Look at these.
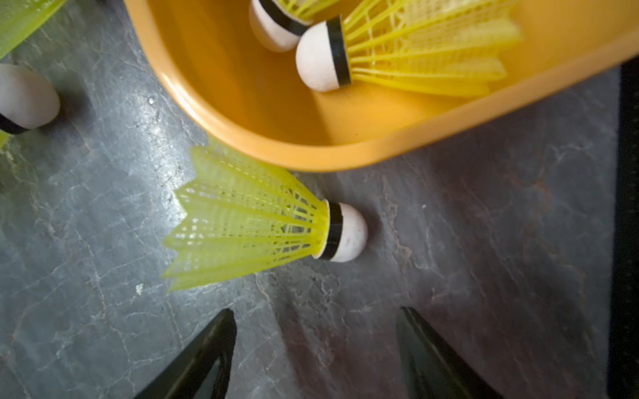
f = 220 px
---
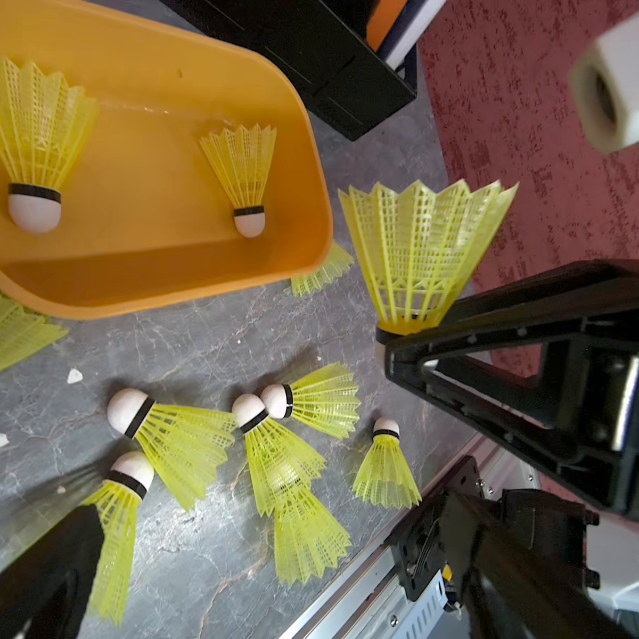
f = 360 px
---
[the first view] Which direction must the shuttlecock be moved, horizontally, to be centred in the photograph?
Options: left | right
left
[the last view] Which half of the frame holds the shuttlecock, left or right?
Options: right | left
left
